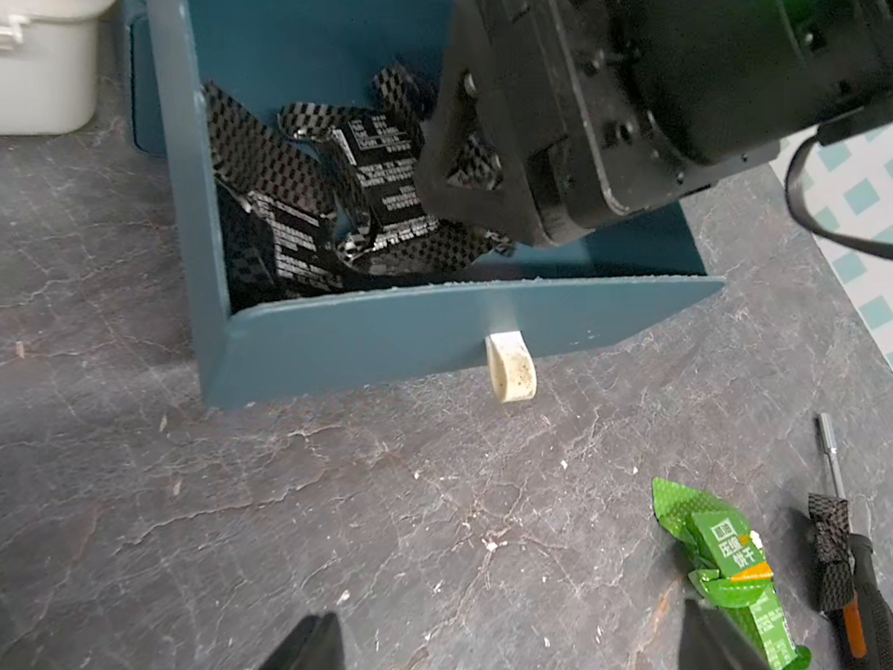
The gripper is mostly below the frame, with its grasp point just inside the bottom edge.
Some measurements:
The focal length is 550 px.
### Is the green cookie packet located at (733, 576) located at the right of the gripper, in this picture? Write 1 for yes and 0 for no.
1

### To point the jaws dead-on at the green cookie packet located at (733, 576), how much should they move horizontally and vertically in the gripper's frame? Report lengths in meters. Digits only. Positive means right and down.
[0.121, 0.145]

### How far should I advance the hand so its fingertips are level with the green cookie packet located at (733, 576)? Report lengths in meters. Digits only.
0.141

